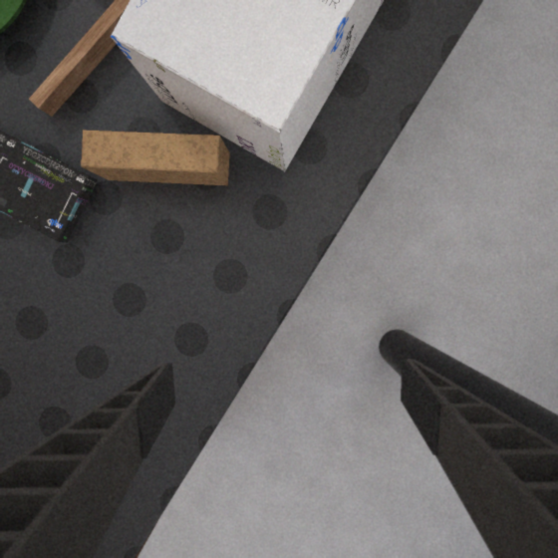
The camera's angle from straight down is 3 degrees.
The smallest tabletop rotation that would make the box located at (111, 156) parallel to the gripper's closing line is 4 degrees.
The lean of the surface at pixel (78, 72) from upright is 1 degree.
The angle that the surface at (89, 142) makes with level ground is 0 degrees.
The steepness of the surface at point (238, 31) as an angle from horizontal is 0 degrees.
